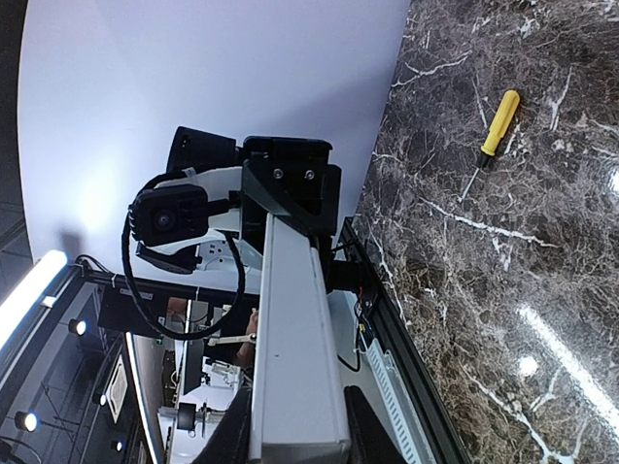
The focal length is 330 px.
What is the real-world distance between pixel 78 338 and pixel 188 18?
4643mm

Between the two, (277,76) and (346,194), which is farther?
(346,194)

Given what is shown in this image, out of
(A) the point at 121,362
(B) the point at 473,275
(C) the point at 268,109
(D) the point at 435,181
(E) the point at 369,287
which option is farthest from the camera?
(A) the point at 121,362

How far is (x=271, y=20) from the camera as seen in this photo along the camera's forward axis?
0.614 m

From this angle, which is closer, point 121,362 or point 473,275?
point 473,275

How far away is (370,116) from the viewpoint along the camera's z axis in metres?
0.723

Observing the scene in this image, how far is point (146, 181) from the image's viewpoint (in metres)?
0.730

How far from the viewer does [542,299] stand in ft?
0.847

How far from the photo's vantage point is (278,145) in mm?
230

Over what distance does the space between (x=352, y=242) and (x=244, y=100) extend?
0.400 meters

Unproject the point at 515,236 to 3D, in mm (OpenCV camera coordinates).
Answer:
(219, 4, 308)

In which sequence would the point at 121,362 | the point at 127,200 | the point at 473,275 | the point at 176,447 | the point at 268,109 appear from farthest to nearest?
the point at 121,362, the point at 176,447, the point at 127,200, the point at 268,109, the point at 473,275

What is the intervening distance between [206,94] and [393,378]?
671mm

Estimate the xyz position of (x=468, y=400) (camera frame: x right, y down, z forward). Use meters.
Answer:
(0.187, 0.195, 0.324)

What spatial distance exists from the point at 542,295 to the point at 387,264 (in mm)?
351

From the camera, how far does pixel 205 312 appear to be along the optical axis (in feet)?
3.231

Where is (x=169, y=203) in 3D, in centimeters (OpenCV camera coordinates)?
(-9.1, -1.9, 20.4)

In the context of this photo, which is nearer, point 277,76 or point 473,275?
point 473,275

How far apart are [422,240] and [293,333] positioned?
0.434 m

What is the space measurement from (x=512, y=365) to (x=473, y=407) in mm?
76

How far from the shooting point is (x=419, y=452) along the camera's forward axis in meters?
0.378

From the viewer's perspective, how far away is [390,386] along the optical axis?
1.640 ft

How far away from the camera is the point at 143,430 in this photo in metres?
4.251
